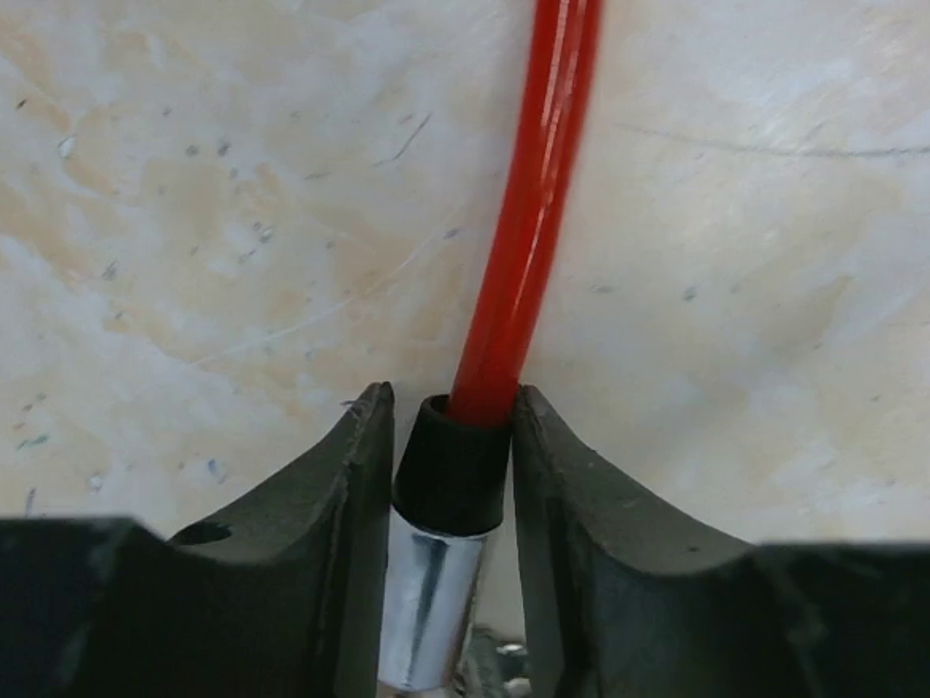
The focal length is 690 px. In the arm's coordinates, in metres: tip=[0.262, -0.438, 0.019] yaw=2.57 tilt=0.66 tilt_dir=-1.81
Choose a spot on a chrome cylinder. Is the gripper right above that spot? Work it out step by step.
Chrome cylinder: pixel (431, 558)
Where the gripper would land: (454, 405)
Offset right in the image: about 0.001 m
Offset up in the image: about -0.026 m
Image right, in the arm's axes = (cos(yaw), sin(yaw)) = (cos(2.57), sin(2.57)) = (-0.841, 0.541)
Image up, in the arm's axes = (-sin(yaw), cos(yaw)) = (-0.541, -0.841)
Move = offset right * image right + offset up * image up = 0.001 * (-0.841, 0.541) + (-0.026) * (-0.541, -0.841) = (0.013, 0.022) m
Goal = tip + move = (0.262, -0.438) + (0.013, 0.022) = (0.275, -0.416) m
Length of the move = sqrt(0.013^2 + 0.022^2) = 0.026 m
Lined up (within 0.02 m)? 0.026 >= 0.02, so no
